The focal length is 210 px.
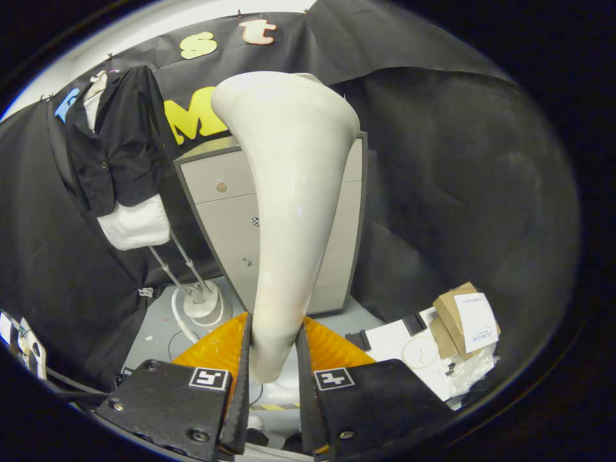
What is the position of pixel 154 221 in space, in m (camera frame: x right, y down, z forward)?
(-0.499, -0.040, 0.541)

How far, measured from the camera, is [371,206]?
95.2 cm

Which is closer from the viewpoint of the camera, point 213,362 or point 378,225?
point 213,362

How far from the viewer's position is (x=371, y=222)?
0.997 metres

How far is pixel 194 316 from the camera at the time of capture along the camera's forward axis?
0.985 meters

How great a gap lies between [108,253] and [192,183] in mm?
1285

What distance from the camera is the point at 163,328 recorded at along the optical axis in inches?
42.48

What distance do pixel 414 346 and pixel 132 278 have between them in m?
1.914

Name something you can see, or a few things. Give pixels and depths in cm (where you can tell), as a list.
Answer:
- jacket [118, 142]: 37.0 cm
- steamer [289, 192]

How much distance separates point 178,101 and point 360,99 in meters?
0.868

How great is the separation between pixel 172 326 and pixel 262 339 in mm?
1557

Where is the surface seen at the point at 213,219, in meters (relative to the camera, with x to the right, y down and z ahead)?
(-0.282, -0.040, 0.579)

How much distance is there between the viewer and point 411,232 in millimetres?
768

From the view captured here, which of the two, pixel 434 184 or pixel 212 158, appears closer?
pixel 212 158

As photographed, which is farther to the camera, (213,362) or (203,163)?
(203,163)

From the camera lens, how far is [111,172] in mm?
410

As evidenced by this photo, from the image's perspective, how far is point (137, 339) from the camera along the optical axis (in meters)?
0.927

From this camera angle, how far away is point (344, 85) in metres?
0.716
